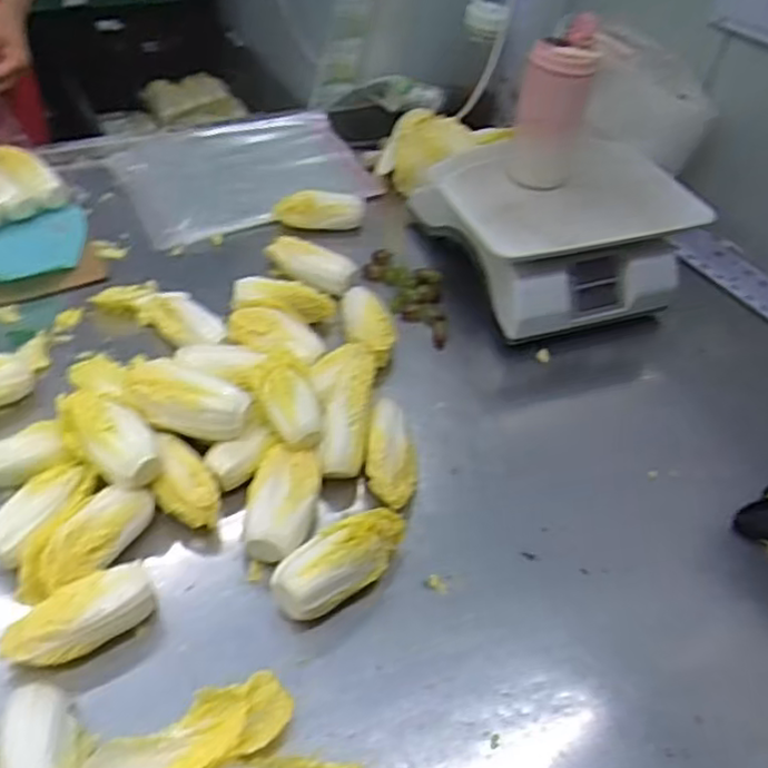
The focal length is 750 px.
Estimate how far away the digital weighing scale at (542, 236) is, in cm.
93.9
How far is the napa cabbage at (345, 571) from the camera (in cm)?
62.1
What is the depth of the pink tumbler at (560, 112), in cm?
86.5
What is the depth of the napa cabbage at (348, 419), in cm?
73.5
